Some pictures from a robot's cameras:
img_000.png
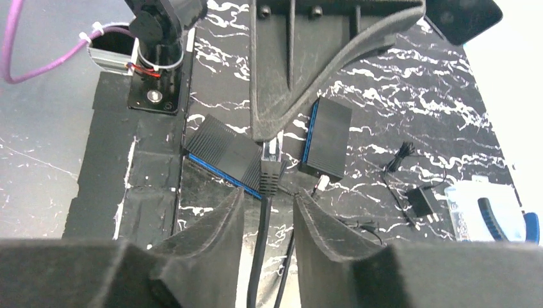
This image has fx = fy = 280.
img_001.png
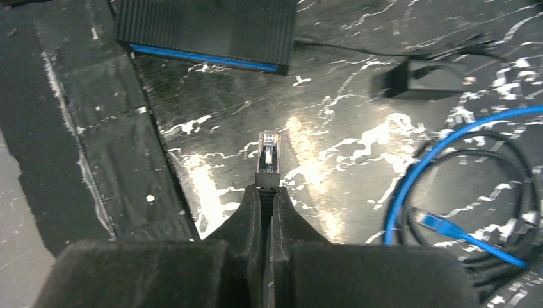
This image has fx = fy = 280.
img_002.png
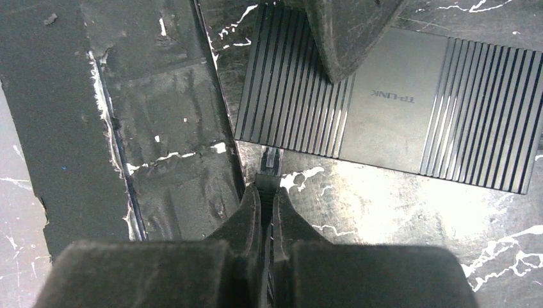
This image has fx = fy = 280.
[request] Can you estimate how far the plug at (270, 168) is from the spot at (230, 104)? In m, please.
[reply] 0.044 meters
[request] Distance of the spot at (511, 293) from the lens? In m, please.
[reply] 0.157 meters
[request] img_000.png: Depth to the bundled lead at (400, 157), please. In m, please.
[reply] 0.480 meters
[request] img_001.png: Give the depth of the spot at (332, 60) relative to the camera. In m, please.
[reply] 0.250 meters
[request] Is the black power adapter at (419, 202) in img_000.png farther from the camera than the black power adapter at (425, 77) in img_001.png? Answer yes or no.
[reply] Yes
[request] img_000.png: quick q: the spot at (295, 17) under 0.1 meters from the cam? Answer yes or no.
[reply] No
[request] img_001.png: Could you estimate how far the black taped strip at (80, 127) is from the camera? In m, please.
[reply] 0.237 meters
